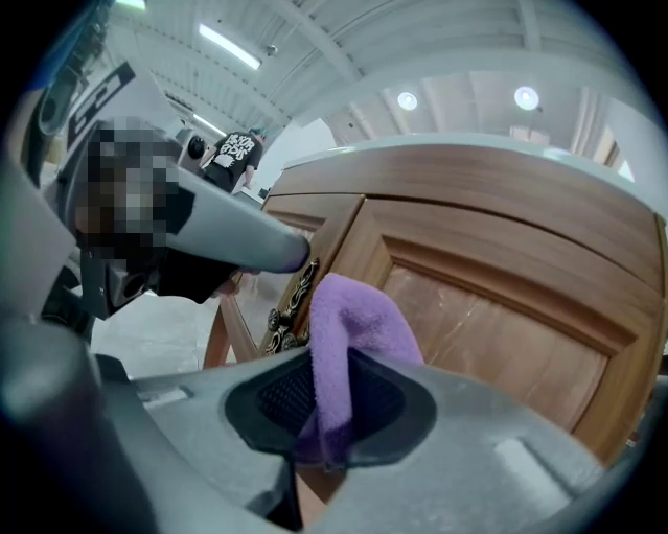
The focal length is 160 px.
**Is the gap between the camera and the point at [227, 305] smaller than 0.14 metres?**
nope

**how far between the point at [318, 354] and the point at [322, 134]
Report lengths in metres.**
approx. 4.580 metres

**In this picture, how far from the camera is the point at [207, 304]? Report lengths in metres.**
approx. 0.877 metres

**How far does the point at [318, 354] lie from the point of view of this shot? Report lengths in metres.**
approx. 0.075 metres

